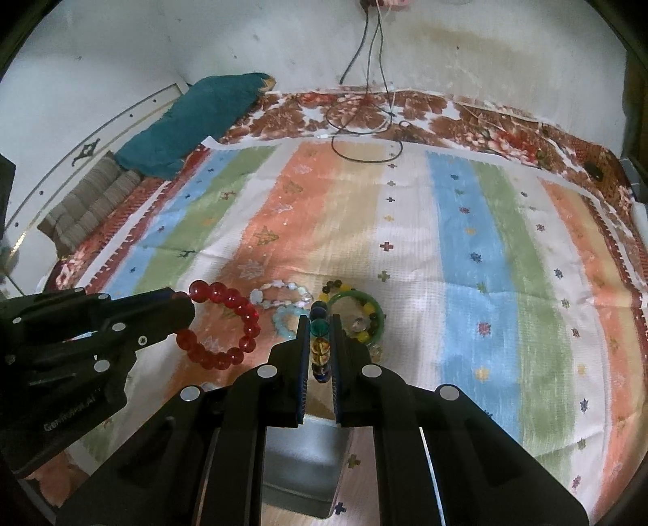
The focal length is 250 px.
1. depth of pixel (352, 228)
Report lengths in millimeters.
About 382mm.
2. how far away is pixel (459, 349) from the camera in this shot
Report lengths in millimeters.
Maybe 243mm.
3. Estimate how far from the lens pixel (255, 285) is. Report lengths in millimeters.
About 331mm from the camera.
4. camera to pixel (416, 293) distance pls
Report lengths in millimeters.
295mm.
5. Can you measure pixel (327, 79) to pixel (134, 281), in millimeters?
I get 896mm.
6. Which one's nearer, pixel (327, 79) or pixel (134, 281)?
Pixel (134, 281), it seems.
